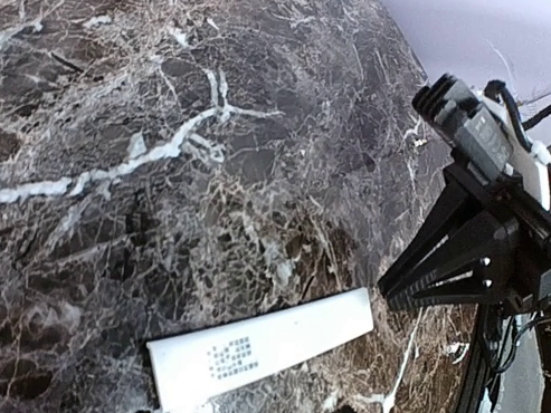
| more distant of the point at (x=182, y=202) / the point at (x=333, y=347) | the point at (x=333, y=347) |
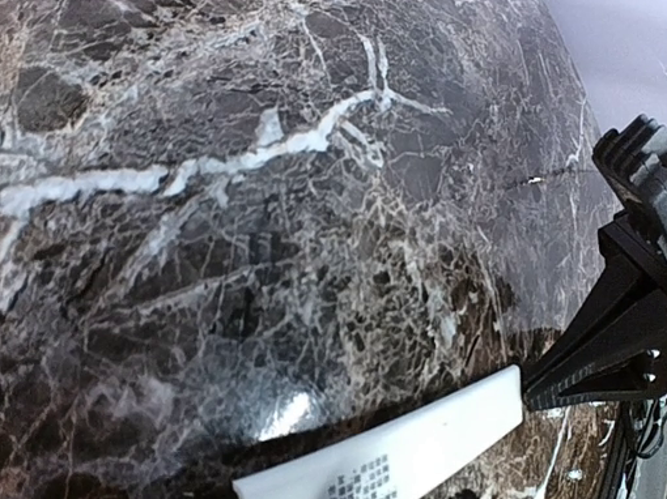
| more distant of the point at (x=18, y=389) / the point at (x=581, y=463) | the point at (x=581, y=463) |
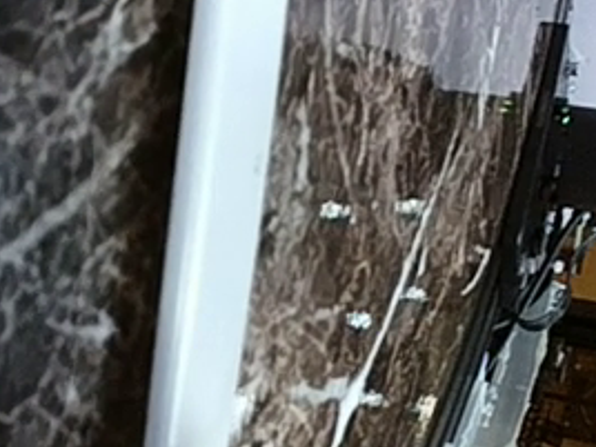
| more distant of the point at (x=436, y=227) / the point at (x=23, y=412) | the point at (x=436, y=227) |
